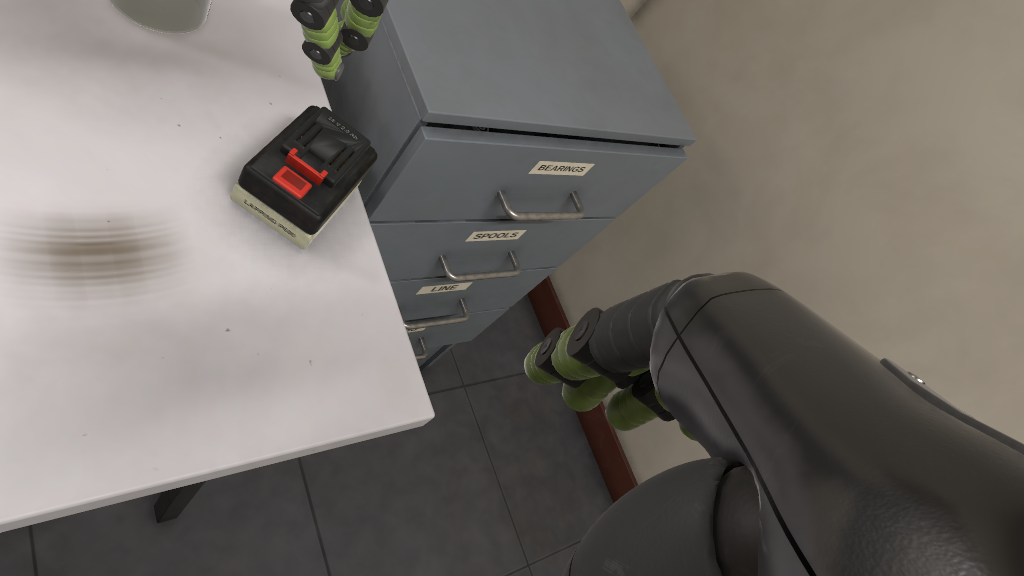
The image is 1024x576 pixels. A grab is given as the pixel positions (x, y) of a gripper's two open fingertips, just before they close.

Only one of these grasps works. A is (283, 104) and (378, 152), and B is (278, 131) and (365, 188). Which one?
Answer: B

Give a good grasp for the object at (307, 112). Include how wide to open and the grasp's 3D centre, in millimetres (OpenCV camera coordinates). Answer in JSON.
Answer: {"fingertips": [[262, 139], [354, 206]], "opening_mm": 90, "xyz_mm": [-169, -96, 547]}

